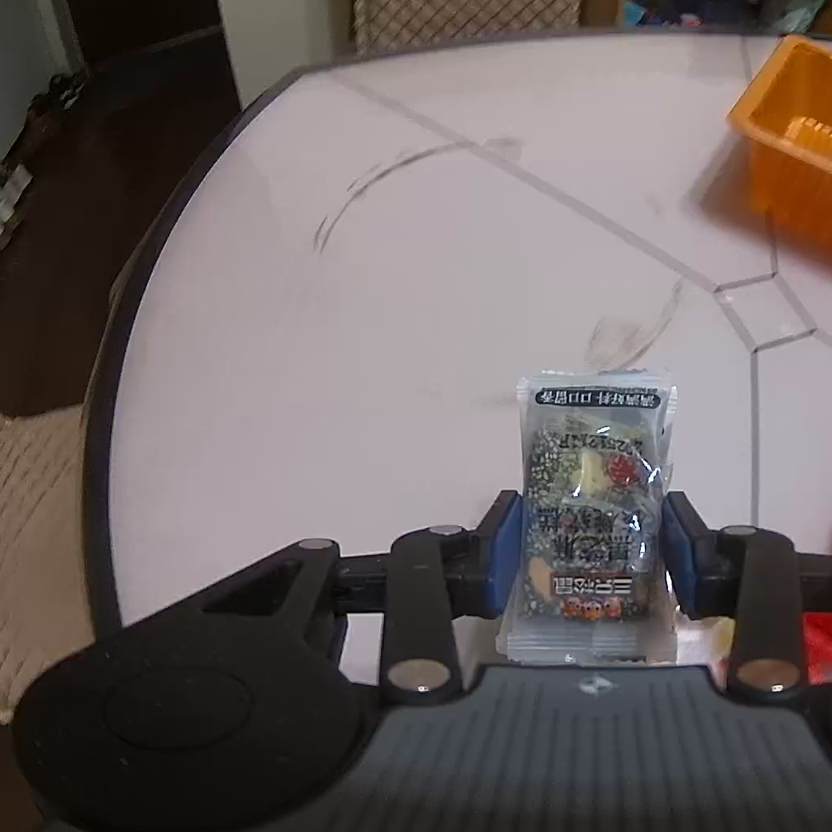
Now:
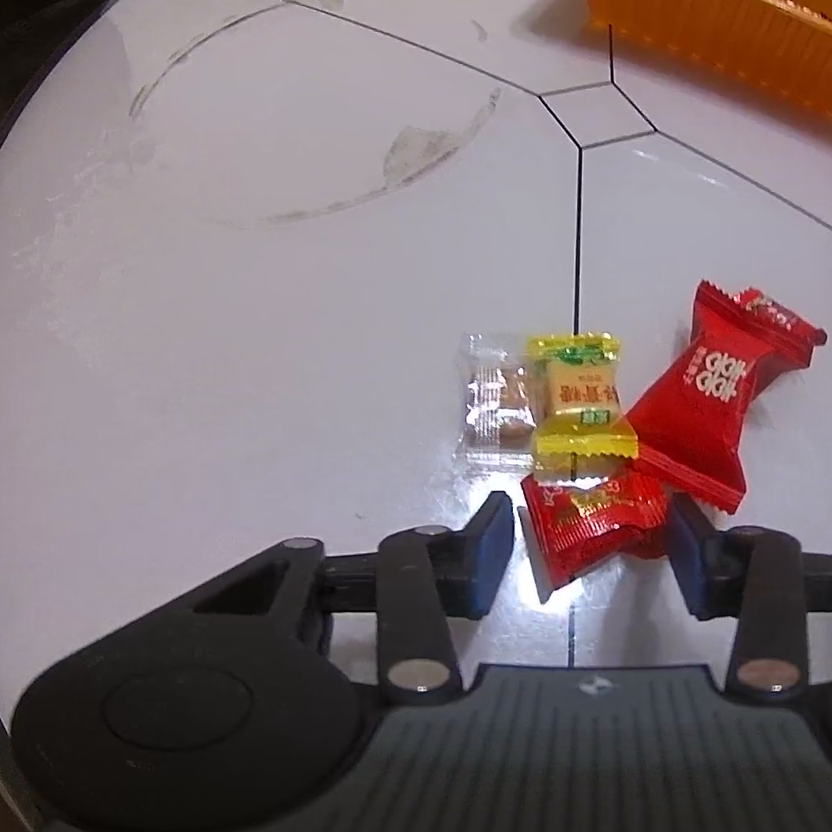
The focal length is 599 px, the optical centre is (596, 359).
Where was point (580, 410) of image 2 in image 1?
hidden
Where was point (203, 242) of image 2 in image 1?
[418, 412]
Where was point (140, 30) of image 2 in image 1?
[305, 144]
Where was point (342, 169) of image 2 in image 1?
[547, 354]
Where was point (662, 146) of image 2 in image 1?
[820, 348]
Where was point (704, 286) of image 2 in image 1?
out of view
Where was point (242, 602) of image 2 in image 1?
on the gripper
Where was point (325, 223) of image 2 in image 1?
hidden
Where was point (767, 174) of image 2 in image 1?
out of view
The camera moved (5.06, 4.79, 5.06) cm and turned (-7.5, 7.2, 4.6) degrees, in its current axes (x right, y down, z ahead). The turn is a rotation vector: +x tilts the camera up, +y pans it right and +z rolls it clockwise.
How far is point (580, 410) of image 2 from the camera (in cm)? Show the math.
Match in image 1: hidden, so can't triangulate
Depth ≈ 18.7 cm
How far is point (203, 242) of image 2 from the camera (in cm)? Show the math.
Match in image 1: (418, 412)
Lens distortion: too large to triangulate
Depth ≈ 21.1 cm
